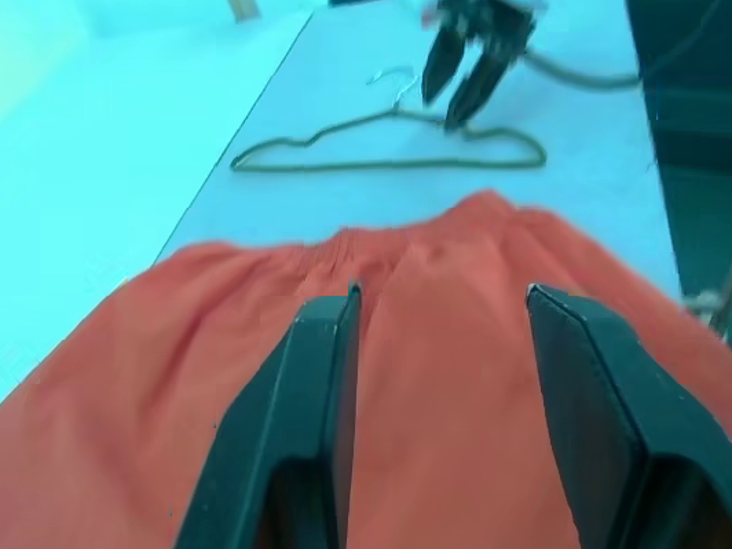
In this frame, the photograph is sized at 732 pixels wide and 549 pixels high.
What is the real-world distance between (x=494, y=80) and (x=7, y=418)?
0.431 m

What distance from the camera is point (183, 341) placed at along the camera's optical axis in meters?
0.381

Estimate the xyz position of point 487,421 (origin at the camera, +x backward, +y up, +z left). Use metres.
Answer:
(-0.288, -0.079, -0.065)

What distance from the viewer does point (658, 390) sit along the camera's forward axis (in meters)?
0.066

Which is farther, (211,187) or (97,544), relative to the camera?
(211,187)

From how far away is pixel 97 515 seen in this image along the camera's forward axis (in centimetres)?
31.7

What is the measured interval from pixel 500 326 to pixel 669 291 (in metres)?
0.104

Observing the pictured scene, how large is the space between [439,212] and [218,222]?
0.663 feet

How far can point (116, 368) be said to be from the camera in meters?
0.379

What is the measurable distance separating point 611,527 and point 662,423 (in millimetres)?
16

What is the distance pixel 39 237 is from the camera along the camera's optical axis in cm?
55.6

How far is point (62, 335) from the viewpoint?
44.6 cm

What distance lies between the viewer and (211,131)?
60.5 cm

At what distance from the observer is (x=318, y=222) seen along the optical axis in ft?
1.493

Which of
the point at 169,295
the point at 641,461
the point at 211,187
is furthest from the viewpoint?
the point at 211,187

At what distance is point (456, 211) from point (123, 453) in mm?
276

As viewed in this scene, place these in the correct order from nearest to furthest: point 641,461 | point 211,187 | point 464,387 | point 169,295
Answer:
point 641,461, point 464,387, point 169,295, point 211,187

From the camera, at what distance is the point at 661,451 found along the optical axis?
6.0cm

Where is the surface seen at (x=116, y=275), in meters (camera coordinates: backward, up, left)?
(-0.479, -0.001, 0.216)

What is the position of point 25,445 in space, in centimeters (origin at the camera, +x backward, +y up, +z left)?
(-36.1, -11.2, 22.2)

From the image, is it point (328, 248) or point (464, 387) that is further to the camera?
point (328, 248)

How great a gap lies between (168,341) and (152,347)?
12 mm
